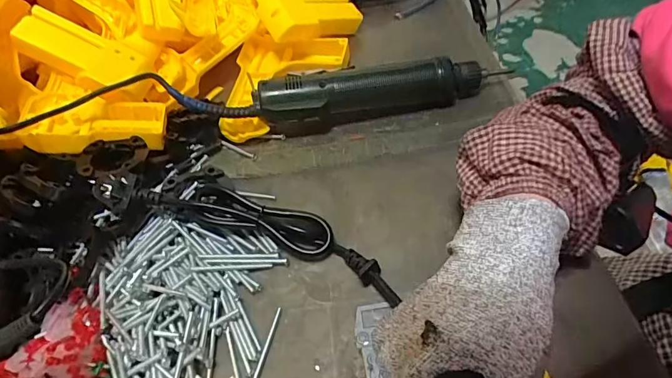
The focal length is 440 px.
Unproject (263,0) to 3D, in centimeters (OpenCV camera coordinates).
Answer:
(-8.1, -21.1, 49.2)

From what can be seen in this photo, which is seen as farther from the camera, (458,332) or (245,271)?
(245,271)

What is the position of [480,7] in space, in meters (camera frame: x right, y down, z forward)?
(0.211, -0.264, 0.643)

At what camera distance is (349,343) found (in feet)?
0.984

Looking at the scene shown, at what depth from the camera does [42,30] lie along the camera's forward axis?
405 mm

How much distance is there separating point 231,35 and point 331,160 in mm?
204

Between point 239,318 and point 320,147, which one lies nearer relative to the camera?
point 239,318

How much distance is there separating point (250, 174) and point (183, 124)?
0.090 m

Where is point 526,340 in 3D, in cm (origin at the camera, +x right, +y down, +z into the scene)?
(8.6, 6.8, 19.8)

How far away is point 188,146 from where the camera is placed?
41.7 centimetres

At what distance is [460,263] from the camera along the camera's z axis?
9.20 inches

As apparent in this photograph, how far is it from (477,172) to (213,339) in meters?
0.215

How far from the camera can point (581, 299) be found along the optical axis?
29.8 cm

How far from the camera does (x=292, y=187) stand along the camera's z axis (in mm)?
391

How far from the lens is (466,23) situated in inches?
25.48

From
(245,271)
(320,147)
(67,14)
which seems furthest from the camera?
(67,14)

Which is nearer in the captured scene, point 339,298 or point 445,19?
point 339,298

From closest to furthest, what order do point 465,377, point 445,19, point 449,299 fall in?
1. point 465,377
2. point 449,299
3. point 445,19

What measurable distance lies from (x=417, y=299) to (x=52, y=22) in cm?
41.6

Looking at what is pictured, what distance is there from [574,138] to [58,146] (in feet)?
1.372

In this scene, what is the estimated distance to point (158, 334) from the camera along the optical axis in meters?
0.298

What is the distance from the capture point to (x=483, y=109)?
420 mm

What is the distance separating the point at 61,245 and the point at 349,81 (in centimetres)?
27.9
